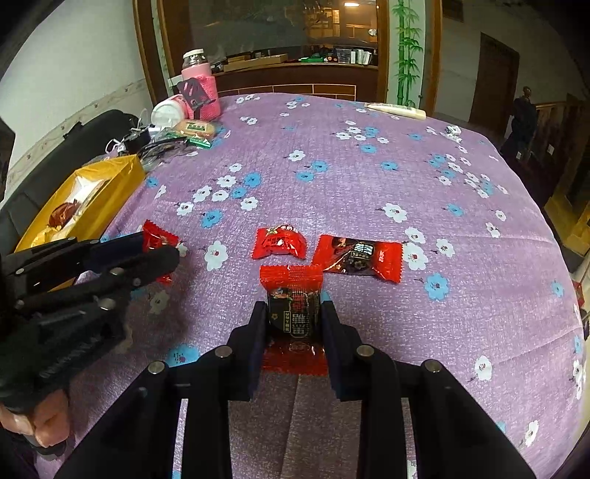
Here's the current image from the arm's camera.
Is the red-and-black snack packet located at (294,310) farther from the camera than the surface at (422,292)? nope
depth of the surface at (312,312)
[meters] It's roughly 0.113m from the lens.
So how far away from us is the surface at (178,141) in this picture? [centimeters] Roughly 29.6cm from the viewpoint.
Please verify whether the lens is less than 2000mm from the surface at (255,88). yep
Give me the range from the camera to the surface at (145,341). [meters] Estimated at 0.126m.
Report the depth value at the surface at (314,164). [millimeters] About 256mm.
